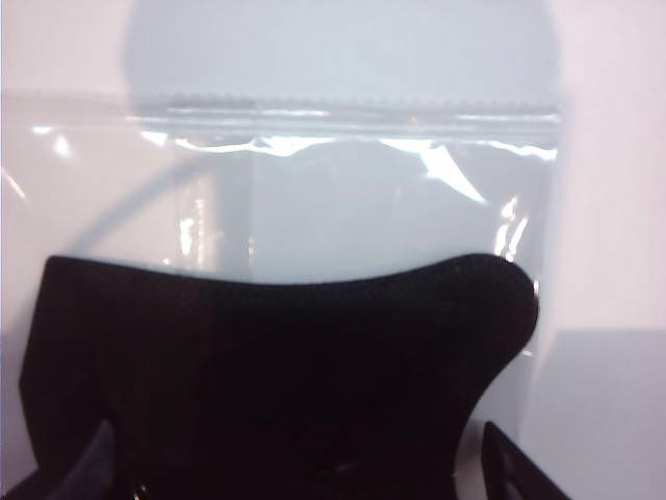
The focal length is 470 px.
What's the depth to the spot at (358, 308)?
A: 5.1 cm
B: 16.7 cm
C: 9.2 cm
C
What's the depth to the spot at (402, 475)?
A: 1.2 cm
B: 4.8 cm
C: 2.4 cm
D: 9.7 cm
D
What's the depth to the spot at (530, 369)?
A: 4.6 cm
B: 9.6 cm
B
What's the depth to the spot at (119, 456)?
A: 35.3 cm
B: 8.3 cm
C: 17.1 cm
B
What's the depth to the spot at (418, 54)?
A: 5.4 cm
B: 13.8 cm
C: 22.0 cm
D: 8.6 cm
D
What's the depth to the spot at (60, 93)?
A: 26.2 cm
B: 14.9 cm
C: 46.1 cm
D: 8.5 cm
D
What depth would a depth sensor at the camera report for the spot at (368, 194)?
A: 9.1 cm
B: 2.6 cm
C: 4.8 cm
A
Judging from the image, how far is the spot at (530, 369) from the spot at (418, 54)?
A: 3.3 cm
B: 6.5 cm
B
